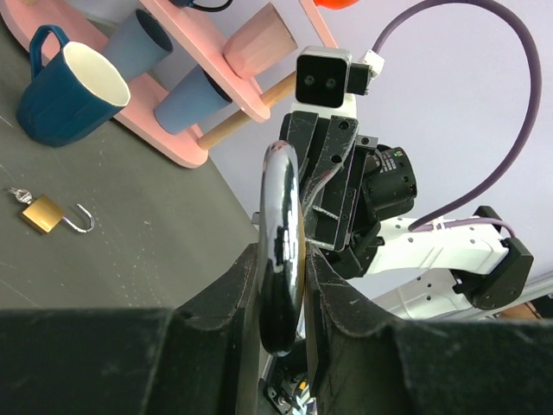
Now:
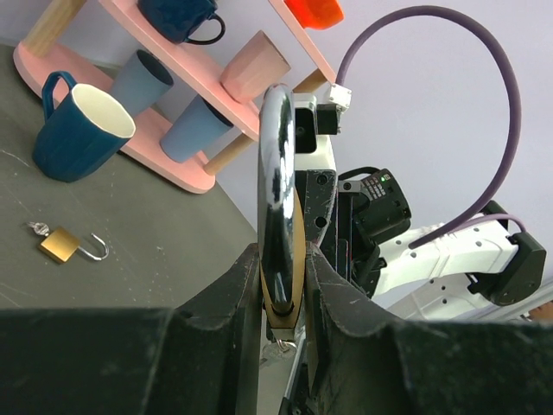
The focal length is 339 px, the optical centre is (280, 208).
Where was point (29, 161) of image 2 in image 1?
[13, 121]
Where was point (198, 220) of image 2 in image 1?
[187, 196]
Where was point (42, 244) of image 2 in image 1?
[24, 212]
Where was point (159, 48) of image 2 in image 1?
[160, 10]
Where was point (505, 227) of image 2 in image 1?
[498, 231]
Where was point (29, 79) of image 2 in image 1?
[16, 30]
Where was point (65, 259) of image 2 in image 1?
[48, 230]
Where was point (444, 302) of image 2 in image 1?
[428, 298]
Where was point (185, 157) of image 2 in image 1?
[179, 129]
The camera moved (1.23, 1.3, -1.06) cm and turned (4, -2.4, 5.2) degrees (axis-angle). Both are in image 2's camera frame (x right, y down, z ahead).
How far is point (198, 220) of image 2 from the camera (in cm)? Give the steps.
Same point in image 1: (187, 196)
Lens distortion: small
With the camera's turn undone = (187, 196) rotated by (-4, 2.4, -5.2) degrees = (202, 227)
Shift in y = 227 − 220 = 7 px, too small to triangulate
Depth ≈ 65.4 cm
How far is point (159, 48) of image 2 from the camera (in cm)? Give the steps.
Same point in image 1: (160, 10)
Lens distortion: small
With the camera's turn undone = (160, 10) rotated by (-4, 2.4, -5.2) degrees = (164, 53)
Shift in x = 164 − 159 = 5 px, too small to triangulate
Depth ≈ 46.9 cm
